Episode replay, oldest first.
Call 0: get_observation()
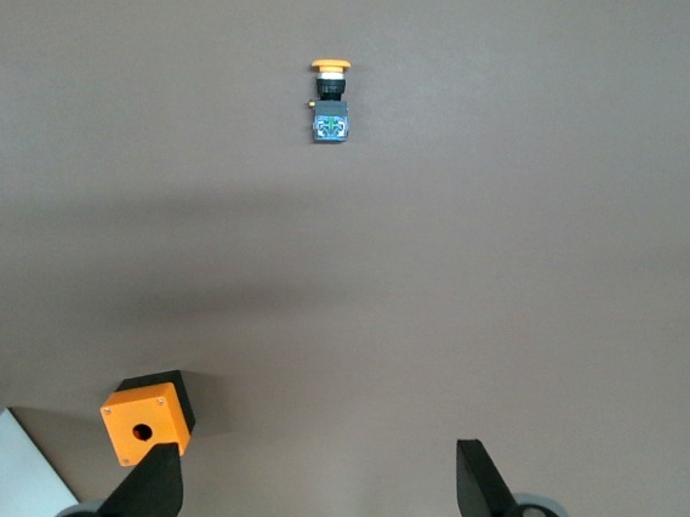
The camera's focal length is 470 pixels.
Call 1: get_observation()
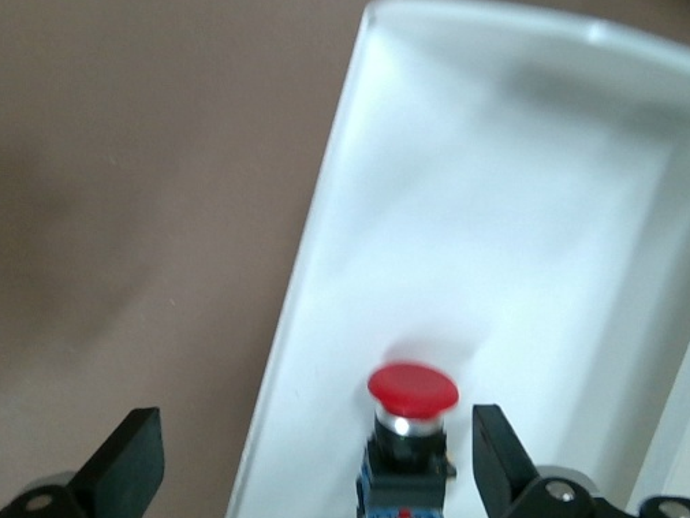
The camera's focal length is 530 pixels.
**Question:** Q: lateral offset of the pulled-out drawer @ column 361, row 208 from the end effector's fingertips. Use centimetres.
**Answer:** 1.6 to the right

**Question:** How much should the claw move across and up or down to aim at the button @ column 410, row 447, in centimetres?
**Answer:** 3.5 to the right; 3.8 down

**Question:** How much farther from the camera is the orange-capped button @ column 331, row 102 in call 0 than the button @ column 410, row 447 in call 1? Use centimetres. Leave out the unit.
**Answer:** 24.4

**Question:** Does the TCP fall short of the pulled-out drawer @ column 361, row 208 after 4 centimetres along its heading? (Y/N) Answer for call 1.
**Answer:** Y.

